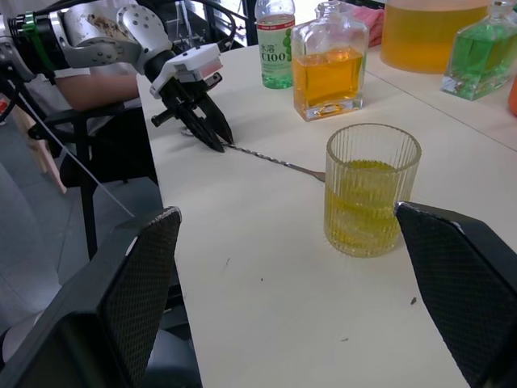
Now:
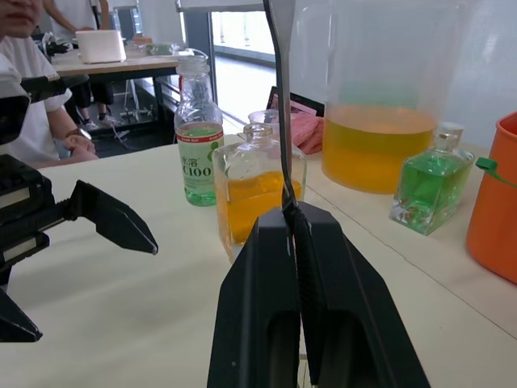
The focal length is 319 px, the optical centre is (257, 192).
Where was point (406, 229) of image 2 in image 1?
[454, 97]
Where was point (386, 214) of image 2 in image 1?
[437, 87]
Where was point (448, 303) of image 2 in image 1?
[481, 140]
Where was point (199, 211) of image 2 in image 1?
[276, 93]
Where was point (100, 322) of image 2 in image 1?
[218, 152]
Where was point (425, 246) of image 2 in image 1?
[469, 107]
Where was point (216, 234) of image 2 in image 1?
[291, 105]
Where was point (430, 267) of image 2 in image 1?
[470, 120]
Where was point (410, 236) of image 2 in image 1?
[457, 101]
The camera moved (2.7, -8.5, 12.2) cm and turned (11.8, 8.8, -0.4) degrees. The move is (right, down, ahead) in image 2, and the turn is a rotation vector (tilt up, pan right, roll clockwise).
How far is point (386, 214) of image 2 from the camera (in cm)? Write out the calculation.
In image 1: (437, 87)
Lens distortion: small
Corrected for the turn = (437, 87) rotated by (-11.8, -8.8, 0.4) degrees = (372, 162)
Shift in y = 162 - 214 = -52 px
Pixels from centre = 162 - 192 = -30 px
Depth = (focal length * move down - pixels from centre * move ahead) / shift = (319 * (-8.5) - (-30) * 12.2) / (-52) = (-2711.5 - (-366)) / (-52) = -2345.5 / (-52) = 45.1 cm
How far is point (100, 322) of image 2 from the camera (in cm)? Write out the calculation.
In image 1: (218, 152)
Lens distortion: small
Corrected for the turn = (218, 152) rotated by (-11.8, -8.8, 0.4) degrees = (167, 217)
Shift in y = 217 - 322 = -105 px
Pixels from centre = 217 - 192 = 25 px
Depth = (focal length * move down - pixels from centre * move ahead) / shift = (319 * (-8.5) - 25 * 12.2) / (-105) = (-2711.5 - 305) / (-105) = -3016.5 / (-105) = 28.7 cm
